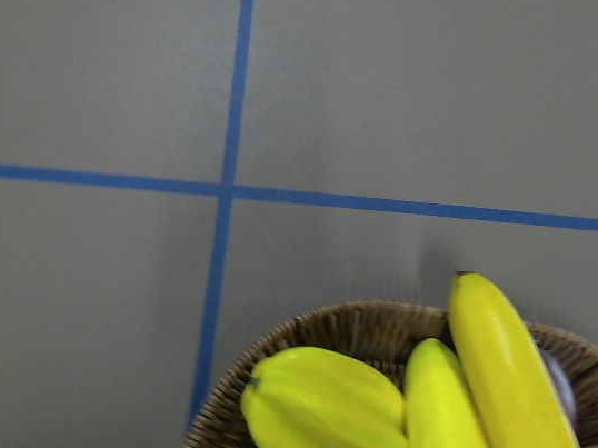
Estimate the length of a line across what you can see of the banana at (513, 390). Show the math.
Actual span ≈ 3.9 cm
Edges: (476, 404), (548, 378)
Span in the image = √((548 - 476)² + (404 - 378)²) = 77 px
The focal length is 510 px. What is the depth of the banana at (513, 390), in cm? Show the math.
Distance from the camera = focal length · actual span / span in the image = 510 · 3.9 / 77 = 25.8 cm
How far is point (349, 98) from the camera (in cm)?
40.5
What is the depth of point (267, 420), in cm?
27.1
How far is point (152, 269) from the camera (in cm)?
34.7
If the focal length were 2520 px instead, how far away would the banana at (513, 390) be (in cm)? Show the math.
Distance from the camera = focal length · actual span / span in the image = 2520 · 3.9 / 77 = 127.6 cm
